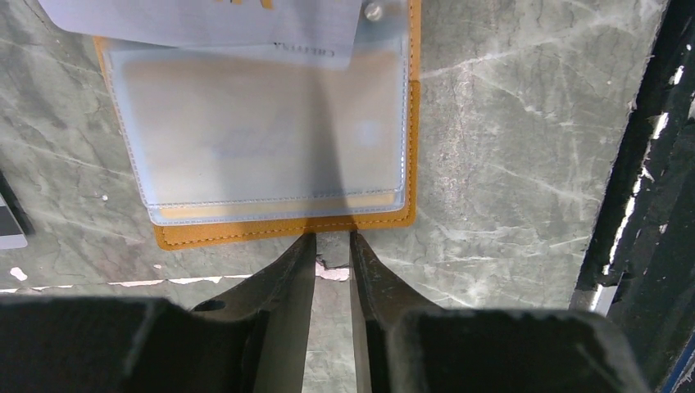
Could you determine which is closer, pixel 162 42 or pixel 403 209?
pixel 162 42

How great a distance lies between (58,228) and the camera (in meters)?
0.144

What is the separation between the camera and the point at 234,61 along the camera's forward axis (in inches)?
4.19

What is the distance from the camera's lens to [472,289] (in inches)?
6.63

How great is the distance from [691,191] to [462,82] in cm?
11.3

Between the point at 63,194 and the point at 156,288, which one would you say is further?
the point at 156,288

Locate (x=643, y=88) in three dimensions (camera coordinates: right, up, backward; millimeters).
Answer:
(109, 40, -128)

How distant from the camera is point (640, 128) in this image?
13.5 cm

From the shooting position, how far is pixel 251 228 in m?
0.144

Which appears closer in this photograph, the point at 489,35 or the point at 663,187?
the point at 489,35

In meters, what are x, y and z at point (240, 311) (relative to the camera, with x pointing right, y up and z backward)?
(-0.020, -0.022, -0.067)

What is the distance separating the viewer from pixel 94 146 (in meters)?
0.130

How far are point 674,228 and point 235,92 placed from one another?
19.2 centimetres

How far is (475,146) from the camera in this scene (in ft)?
0.446

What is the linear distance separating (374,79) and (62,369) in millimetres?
104

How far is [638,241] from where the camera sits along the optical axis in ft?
0.520

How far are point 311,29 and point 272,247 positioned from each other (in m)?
0.089
